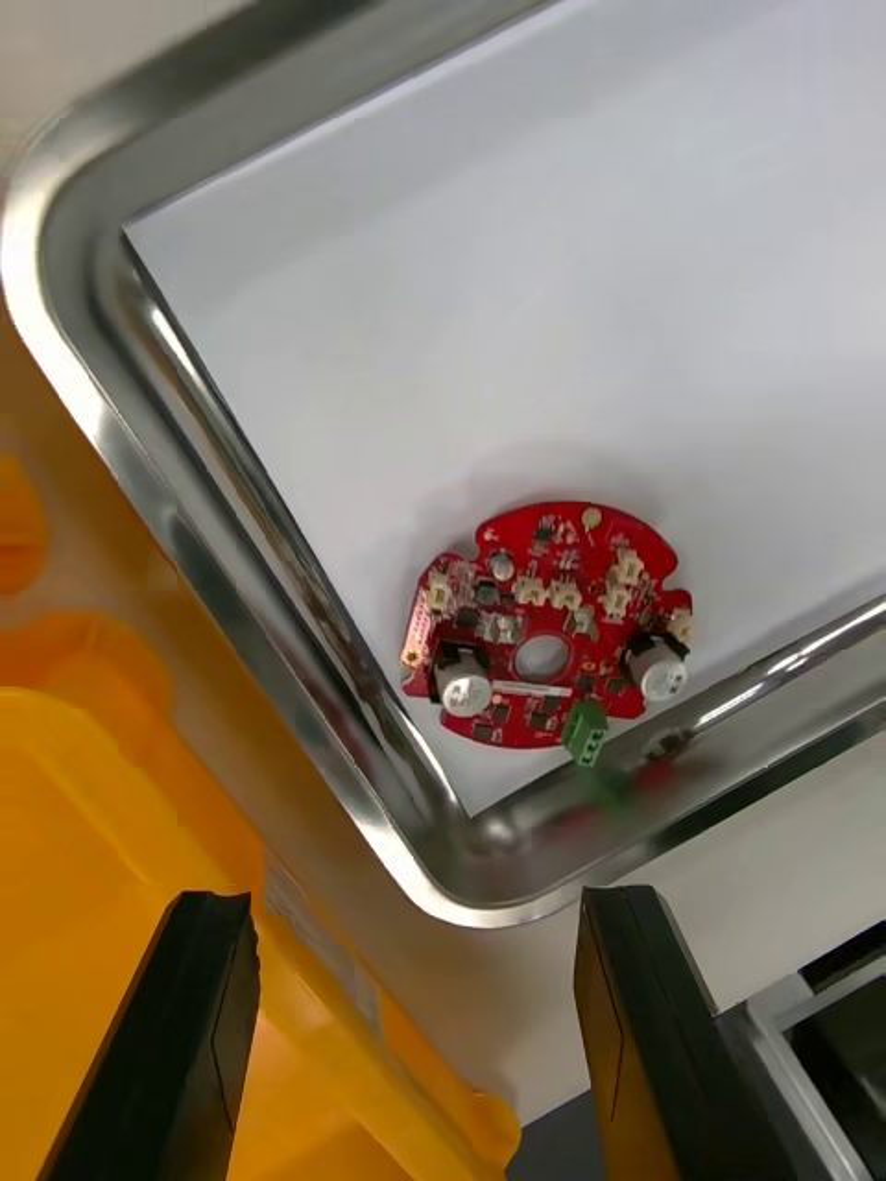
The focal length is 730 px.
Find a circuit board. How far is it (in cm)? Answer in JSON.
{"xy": [591, 580], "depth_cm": 22.2}
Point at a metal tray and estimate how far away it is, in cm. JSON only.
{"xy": [72, 272], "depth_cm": 17.0}
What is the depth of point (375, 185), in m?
0.192
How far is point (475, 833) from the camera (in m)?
0.250
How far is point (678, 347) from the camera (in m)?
0.218
